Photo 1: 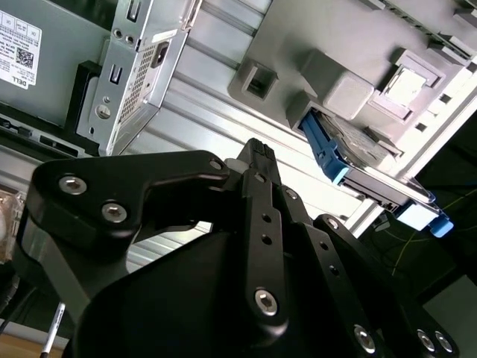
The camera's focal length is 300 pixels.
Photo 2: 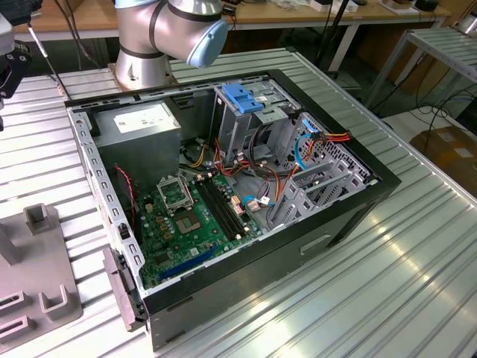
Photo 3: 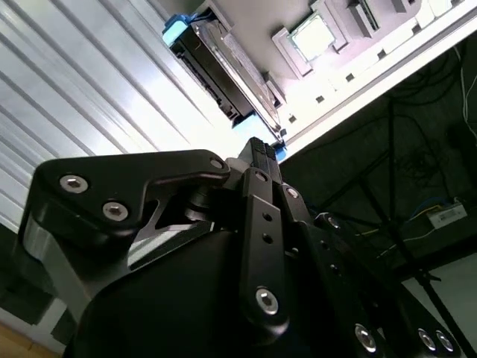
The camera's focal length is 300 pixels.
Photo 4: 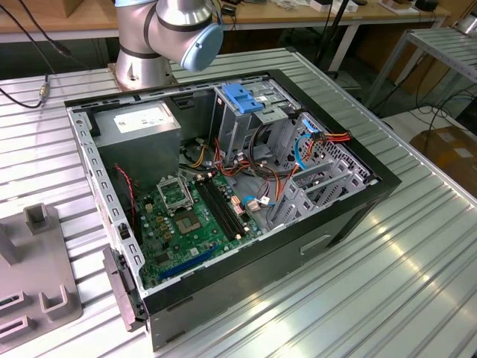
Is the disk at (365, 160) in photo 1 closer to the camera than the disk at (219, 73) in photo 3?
No.
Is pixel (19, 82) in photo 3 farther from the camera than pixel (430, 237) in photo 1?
No.
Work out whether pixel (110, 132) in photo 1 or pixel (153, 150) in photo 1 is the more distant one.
pixel (153, 150) in photo 1
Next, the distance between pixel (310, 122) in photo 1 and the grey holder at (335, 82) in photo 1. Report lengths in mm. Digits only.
104
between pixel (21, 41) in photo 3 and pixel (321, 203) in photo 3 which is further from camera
pixel (321, 203) in photo 3
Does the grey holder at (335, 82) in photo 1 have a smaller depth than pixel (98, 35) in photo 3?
Yes.
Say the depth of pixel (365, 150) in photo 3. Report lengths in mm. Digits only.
1265
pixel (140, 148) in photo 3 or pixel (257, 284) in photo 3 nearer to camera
pixel (257, 284) in photo 3
